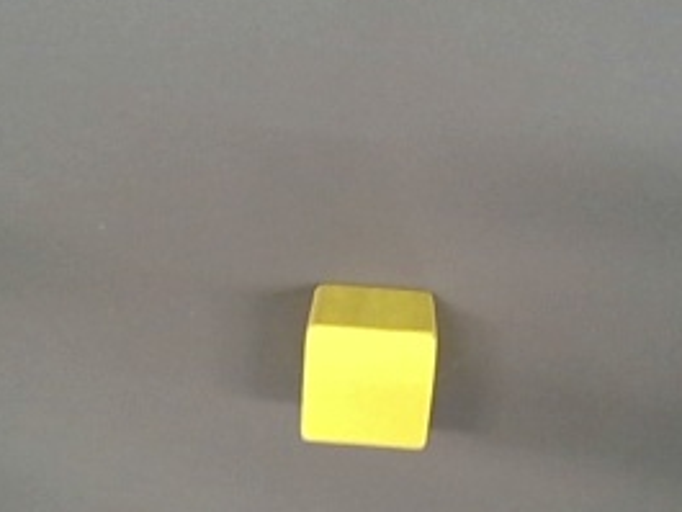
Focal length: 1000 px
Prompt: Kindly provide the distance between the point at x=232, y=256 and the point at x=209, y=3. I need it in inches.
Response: About 4.0 in apart.

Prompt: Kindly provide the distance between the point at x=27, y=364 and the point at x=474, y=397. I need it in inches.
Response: About 7.8 in apart.

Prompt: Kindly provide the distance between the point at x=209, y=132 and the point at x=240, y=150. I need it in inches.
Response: About 0.6 in apart.

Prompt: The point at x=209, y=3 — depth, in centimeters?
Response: 38.6 cm from the camera.

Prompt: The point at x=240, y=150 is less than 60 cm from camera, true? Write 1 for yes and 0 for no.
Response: 1

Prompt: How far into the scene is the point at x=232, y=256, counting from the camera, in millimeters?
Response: Roughly 417 mm.

